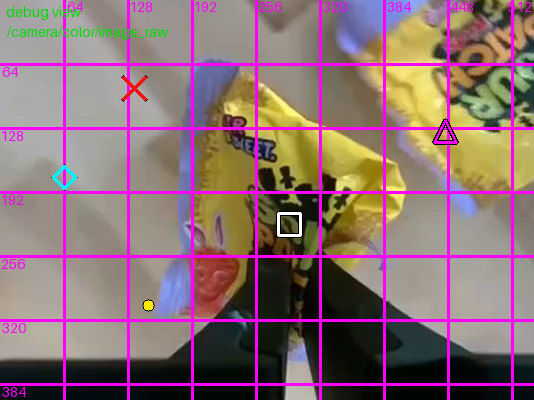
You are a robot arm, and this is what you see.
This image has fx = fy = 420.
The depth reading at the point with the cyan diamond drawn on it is 0.15 metres.
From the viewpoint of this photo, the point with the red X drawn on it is 0.14 metres away.
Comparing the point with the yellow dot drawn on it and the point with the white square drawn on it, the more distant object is the point with the yellow dot drawn on it.
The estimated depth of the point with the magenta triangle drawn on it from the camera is 0.12 metres.
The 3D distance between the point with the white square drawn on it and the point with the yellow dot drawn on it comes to 0.09 metres.
